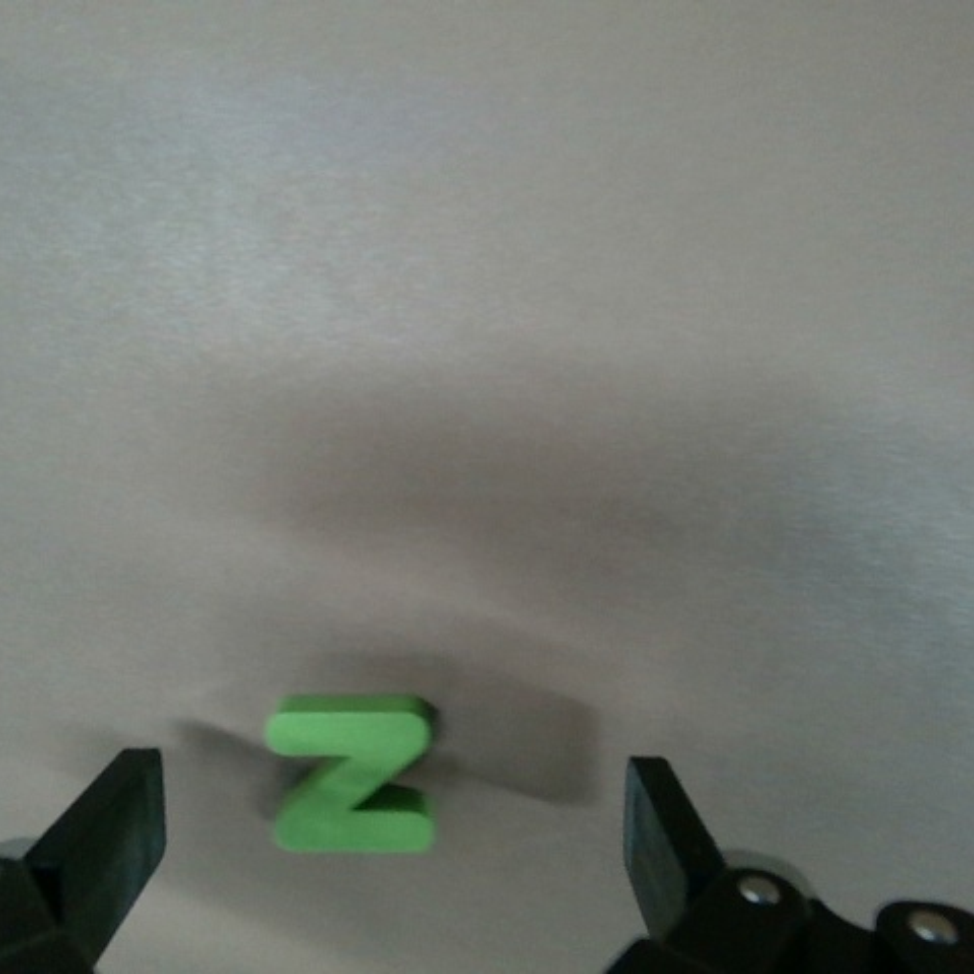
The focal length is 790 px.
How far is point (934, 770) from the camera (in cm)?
15.5
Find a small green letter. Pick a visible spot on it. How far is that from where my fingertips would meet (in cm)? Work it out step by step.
Where the fingertips would meet: pixel (395, 792), depth: about 16.4 cm
Small green letter: pixel (345, 810), depth: about 15.4 cm
Forward = object depth - fingertip depth = 15.4 - 16.4 = -1.0 cm
Right of the fingertips: about -0.9 cm
Down from the fingertips: about 0.0 cm
Straight-line distance = sqrt(forward^2 + right^2 + down^2) = sqrt((-1.0)^2 + (-0.9)^2 + 0.0^2) = 1.3 cm
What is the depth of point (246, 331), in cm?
14.8
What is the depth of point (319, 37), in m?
0.140
